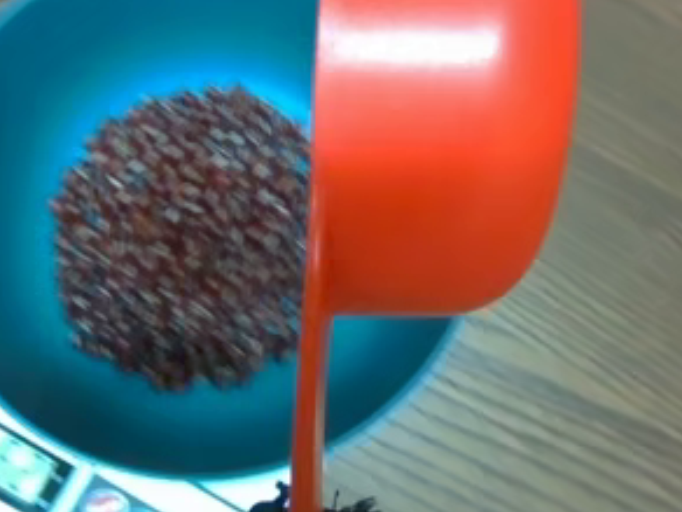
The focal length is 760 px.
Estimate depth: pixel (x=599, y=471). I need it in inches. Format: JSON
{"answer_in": 12.8}
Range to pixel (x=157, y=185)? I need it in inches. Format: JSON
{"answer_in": 10.7}
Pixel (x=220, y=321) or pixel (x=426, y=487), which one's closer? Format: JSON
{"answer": "pixel (x=220, y=321)"}
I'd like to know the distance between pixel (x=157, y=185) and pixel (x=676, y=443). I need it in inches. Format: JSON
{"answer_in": 9.7}
